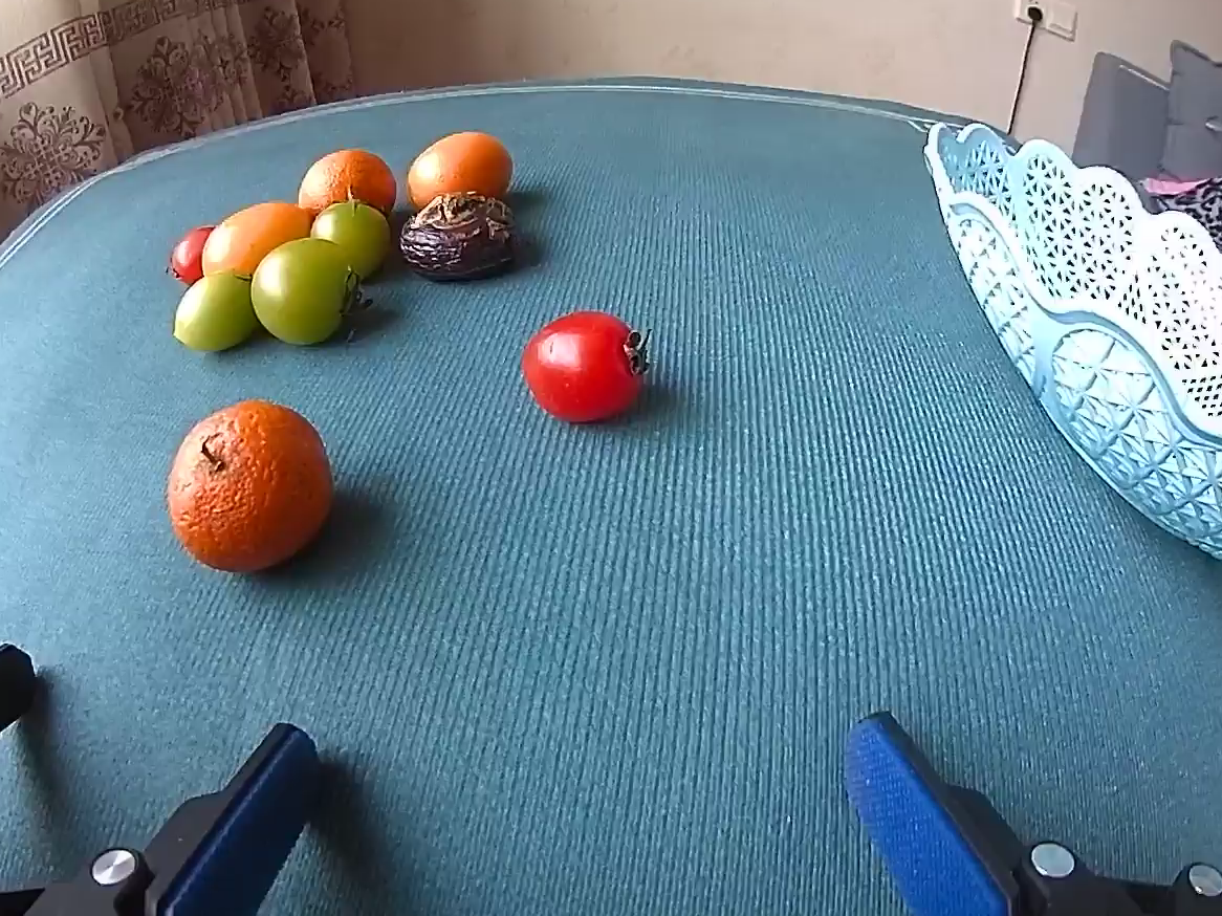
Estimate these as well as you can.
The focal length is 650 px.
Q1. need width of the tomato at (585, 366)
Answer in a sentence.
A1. The true width of the tomato at (585, 366) is 0.028 m.

